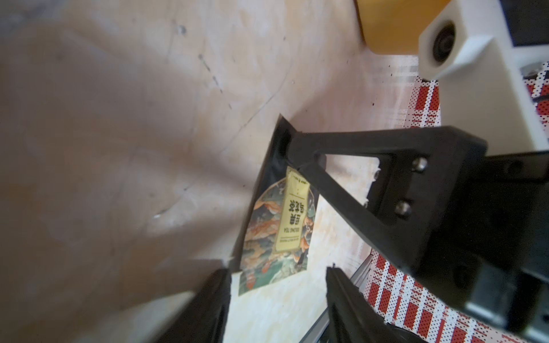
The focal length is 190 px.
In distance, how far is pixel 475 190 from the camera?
0.081m

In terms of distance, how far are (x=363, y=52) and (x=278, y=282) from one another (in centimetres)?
20.7

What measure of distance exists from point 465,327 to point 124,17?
80.6cm

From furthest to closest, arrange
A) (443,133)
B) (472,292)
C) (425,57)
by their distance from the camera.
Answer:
(425,57) → (443,133) → (472,292)

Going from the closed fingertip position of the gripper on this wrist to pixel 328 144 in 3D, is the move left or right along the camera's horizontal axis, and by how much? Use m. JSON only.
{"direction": "right", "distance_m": 0.028}

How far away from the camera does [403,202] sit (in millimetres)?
93

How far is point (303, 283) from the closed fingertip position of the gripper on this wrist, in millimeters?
110

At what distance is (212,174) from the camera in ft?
0.266

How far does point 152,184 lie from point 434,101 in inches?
28.61

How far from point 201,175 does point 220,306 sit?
2.14 inches

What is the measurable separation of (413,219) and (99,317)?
0.122 m

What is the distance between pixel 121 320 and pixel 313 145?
4.11 inches

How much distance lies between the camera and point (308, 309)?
22.0cm

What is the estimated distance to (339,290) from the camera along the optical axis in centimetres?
7.5

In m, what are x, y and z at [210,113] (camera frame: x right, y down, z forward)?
(-0.025, -0.020, 0.074)

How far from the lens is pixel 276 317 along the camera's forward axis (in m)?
0.157

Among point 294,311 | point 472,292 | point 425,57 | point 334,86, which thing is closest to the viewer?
point 472,292

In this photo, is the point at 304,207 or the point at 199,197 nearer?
the point at 199,197

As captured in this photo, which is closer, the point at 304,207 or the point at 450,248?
the point at 450,248

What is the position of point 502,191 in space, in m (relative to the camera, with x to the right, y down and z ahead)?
(0.089, 0.008, 0.075)

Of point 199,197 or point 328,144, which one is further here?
point 328,144

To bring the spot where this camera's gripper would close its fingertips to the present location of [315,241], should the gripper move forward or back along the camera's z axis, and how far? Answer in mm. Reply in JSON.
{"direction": "forward", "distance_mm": 96}

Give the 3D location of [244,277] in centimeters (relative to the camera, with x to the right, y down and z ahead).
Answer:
(-1.9, 6.0, 11.4)

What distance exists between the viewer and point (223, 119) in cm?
7.9

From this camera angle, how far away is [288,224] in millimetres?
140

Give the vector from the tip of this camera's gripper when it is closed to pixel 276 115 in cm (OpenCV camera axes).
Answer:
(0.0, -7.8, 1.0)

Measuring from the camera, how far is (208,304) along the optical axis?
7.2 centimetres
